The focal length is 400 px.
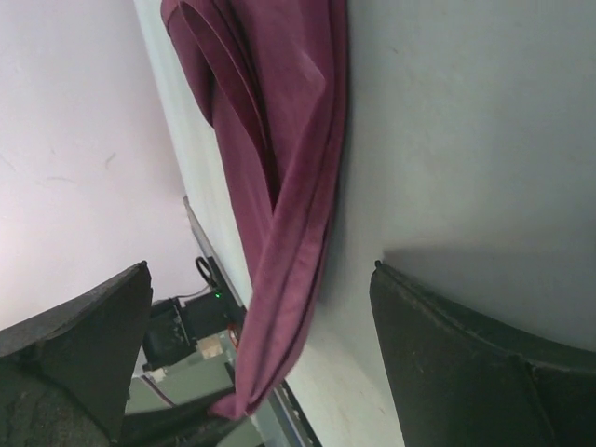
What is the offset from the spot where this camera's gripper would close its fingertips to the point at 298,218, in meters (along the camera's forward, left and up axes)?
(0.007, -0.014, 0.019)

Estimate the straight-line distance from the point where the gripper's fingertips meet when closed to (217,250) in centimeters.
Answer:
45.7

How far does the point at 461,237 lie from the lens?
0.107m

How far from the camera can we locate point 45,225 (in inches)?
28.50

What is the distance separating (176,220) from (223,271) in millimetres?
306

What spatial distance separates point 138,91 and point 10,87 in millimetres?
198

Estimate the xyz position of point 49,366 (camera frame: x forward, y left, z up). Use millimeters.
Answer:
(73, 48, -28)

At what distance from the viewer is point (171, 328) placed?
549mm

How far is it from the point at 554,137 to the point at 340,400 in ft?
0.727

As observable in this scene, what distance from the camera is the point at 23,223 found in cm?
70.5

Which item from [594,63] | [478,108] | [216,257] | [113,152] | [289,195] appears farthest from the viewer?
[113,152]

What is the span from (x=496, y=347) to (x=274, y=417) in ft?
1.786

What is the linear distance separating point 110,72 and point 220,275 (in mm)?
396

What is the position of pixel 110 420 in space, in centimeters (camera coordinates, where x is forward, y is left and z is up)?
(10.4, 5.1, -5.3)

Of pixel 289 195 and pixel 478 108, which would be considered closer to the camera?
pixel 478 108

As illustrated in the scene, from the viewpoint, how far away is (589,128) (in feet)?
0.230

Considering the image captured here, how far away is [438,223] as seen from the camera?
114mm

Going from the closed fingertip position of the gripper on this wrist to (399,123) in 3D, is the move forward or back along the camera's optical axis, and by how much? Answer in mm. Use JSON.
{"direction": "back", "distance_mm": 35}

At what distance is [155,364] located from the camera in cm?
52.5

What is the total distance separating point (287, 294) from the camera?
0.173 metres

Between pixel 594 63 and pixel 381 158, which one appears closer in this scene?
pixel 594 63

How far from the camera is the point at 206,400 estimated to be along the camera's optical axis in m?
0.208

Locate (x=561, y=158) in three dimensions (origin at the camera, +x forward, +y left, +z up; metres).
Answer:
(0.076, -0.047, 0.012)

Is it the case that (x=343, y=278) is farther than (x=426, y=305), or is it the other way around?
(x=343, y=278)

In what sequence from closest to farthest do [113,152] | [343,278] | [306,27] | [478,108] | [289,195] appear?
1. [478,108]
2. [306,27]
3. [289,195]
4. [343,278]
5. [113,152]

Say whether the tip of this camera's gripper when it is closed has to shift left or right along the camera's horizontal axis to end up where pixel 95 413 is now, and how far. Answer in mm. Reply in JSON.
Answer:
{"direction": "left", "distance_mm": 35}

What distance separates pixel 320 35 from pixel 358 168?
4.5cm
